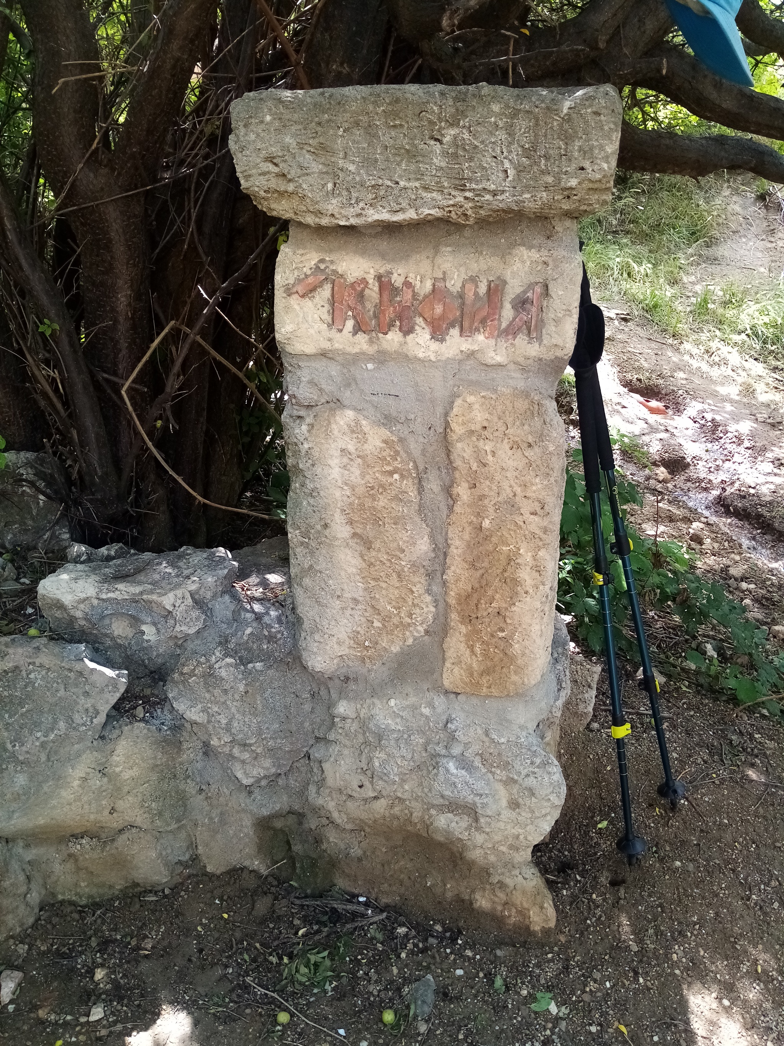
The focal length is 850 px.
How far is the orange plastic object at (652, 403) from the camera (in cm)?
558.6
